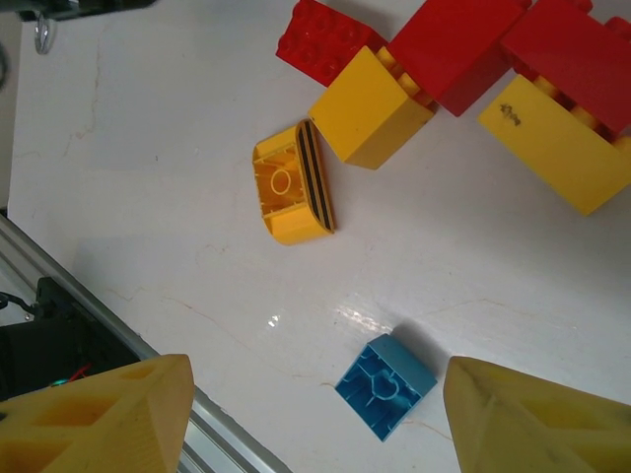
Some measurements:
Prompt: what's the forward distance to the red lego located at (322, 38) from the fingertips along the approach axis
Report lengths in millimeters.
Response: About 139 millimeters along the axis.

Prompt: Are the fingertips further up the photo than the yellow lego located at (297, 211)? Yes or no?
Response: No.

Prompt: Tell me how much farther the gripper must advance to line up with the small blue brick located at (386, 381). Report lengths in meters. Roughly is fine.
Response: The small blue brick located at (386, 381) is 0.06 meters ahead.

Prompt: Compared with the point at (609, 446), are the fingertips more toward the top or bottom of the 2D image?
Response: The fingertips are closer to the top edge than the point at (609, 446).

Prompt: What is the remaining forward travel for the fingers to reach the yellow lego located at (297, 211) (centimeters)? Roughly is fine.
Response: Something like 11 centimeters.

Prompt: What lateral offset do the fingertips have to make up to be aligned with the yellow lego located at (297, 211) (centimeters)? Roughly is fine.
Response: Best guess: 1 centimeter to the left.

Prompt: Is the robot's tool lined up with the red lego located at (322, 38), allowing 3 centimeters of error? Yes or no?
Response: No

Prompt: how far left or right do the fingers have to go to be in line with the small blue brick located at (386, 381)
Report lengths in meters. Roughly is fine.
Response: Best guess: 0.03 meters to the right.

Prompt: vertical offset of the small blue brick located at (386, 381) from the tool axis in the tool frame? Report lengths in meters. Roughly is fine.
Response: For the arm to point straight at the small blue brick located at (386, 381), its up/down shift in the end effector's frame is 0.07 meters down.

